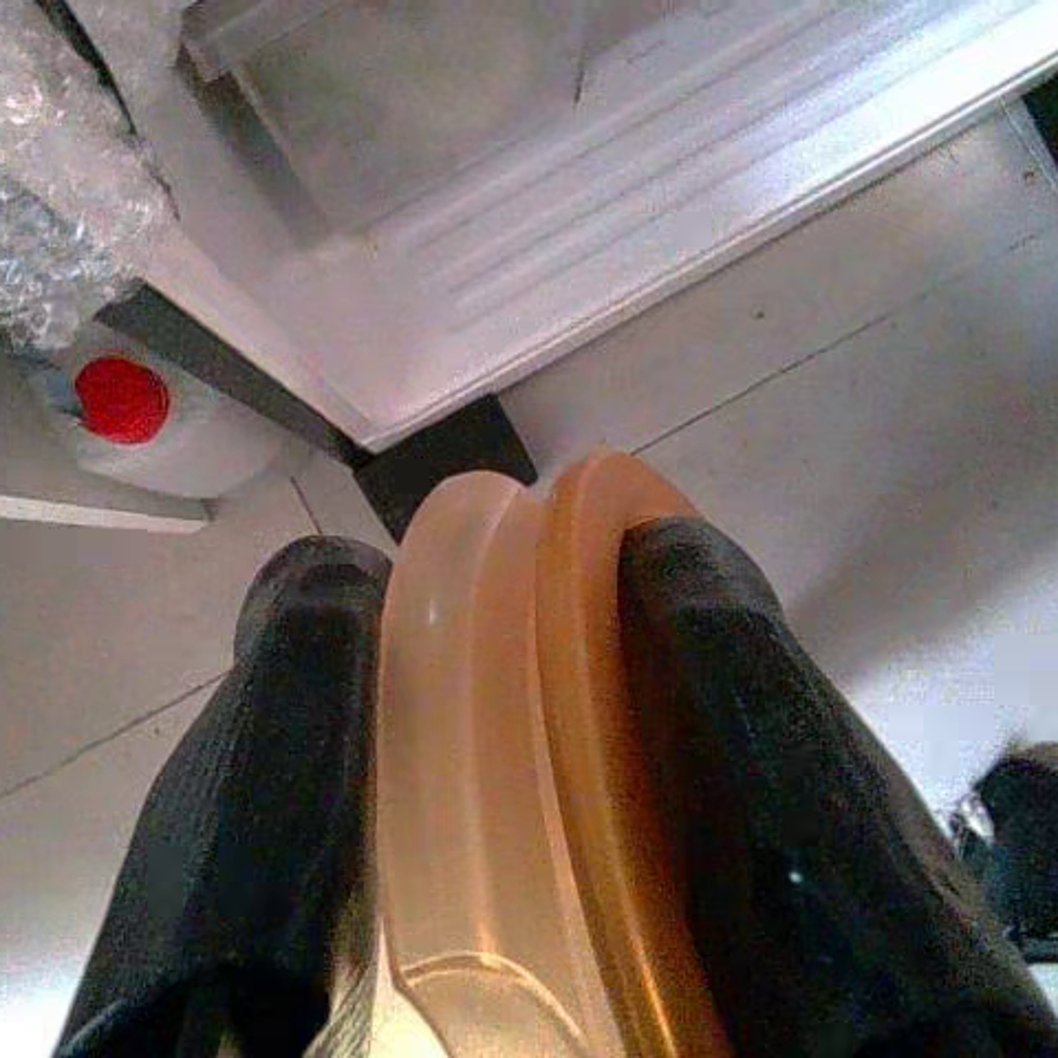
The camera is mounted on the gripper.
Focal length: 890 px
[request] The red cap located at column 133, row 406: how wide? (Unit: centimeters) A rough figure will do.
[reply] That'd be about 5 cm.
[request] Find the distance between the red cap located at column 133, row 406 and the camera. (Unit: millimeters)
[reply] Roughly 430 mm from the viewpoint.
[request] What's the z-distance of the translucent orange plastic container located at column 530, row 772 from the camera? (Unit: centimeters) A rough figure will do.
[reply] Depth: 7 cm.
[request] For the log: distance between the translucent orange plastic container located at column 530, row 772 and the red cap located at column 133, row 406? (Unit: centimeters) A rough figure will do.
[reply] Estimated: 40 cm.
